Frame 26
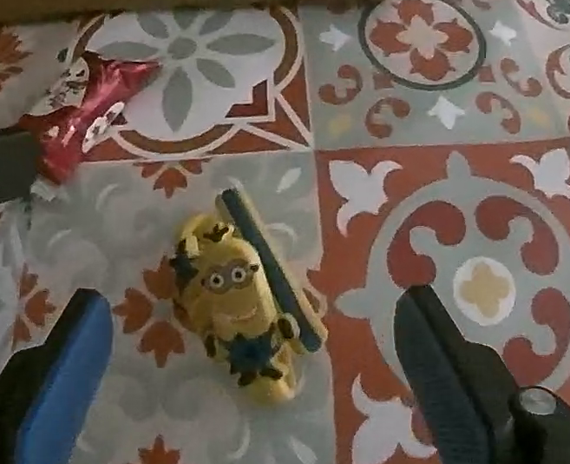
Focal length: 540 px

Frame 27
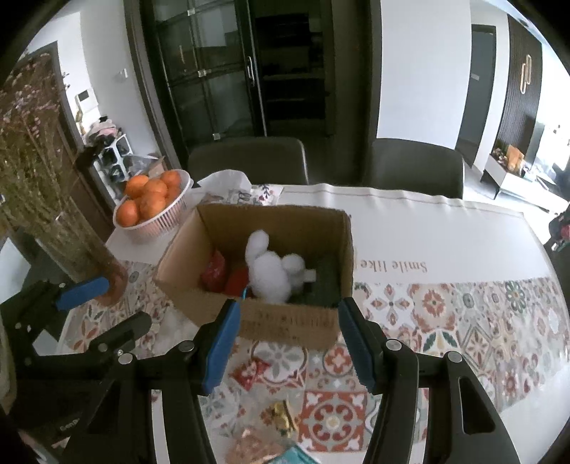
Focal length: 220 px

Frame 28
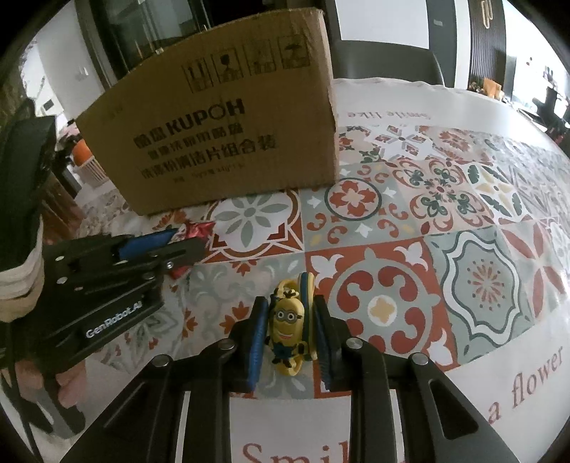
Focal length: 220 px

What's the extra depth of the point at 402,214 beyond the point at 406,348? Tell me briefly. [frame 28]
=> The point at 402,214 is farther by 2.1 in.
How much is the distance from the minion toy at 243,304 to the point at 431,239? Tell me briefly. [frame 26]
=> Straight line: 2.5 in.
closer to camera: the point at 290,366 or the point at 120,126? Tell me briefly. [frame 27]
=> The point at 290,366 is nearer.
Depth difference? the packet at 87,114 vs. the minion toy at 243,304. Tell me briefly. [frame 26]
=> Around 1.5 in, I think.
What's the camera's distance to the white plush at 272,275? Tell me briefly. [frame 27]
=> Estimated at 12.1 in.
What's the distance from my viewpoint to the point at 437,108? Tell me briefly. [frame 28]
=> 11.1 in, roughly.
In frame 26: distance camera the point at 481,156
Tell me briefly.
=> It's roughly 6.6 in from the lens.
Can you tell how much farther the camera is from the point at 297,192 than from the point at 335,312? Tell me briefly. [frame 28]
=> Something like 2.6 in.
